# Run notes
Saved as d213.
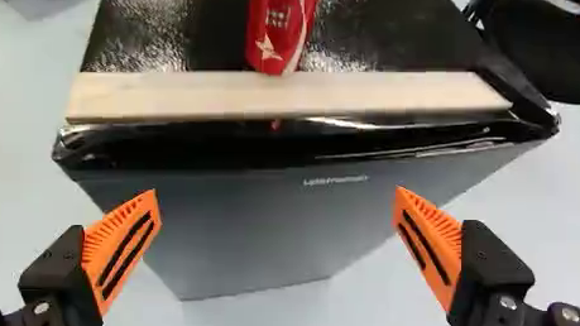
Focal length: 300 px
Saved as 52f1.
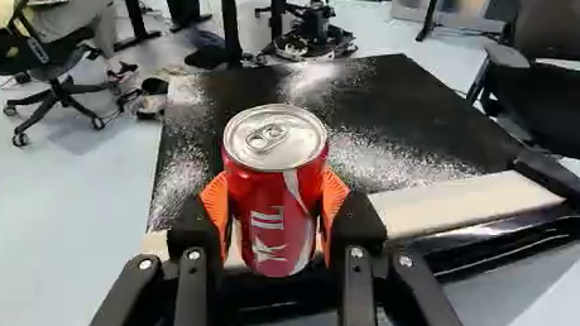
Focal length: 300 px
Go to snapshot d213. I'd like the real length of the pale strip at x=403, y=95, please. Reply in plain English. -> The actual length of the pale strip at x=403, y=95 is close to 16.5 inches.
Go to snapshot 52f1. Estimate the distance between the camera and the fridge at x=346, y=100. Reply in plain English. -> The fridge at x=346, y=100 has a depth from the camera of 19.0 inches.
